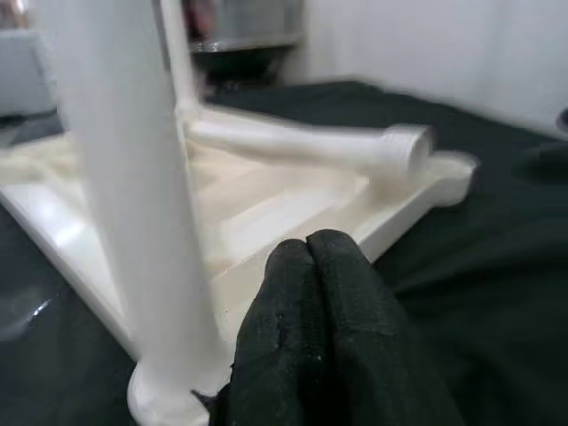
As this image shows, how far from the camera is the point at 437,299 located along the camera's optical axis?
0.23 meters

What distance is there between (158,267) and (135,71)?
0.199 feet

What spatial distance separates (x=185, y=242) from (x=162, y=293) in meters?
0.02

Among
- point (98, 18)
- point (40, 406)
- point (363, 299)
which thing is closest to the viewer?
point (363, 299)

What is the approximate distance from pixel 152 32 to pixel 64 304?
20.8cm

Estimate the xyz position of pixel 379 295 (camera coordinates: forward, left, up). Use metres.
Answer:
(0.065, -0.016, -0.015)

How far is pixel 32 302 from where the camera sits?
24.2 centimetres

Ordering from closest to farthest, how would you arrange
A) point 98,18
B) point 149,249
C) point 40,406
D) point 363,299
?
point 363,299 → point 98,18 → point 149,249 → point 40,406

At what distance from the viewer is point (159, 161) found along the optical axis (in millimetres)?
111

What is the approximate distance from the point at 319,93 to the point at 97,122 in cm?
76.1

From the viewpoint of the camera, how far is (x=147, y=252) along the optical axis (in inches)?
4.60

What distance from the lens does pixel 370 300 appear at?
0.210ft

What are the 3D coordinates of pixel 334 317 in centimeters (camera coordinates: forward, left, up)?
(6.4, -0.8, -1.8)

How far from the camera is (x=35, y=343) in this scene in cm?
21.6

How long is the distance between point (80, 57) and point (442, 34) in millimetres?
880

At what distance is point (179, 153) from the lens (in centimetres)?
11.7

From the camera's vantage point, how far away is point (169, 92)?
0.11m

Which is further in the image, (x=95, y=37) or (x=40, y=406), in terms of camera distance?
(x=40, y=406)

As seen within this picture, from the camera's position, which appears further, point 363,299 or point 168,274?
point 168,274

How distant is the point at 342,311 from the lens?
6.4 centimetres

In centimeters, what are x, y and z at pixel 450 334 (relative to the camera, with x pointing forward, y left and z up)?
(20.6, -9.2, -6.9)

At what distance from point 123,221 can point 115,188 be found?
0.01 meters

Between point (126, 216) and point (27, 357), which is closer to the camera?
point (126, 216)
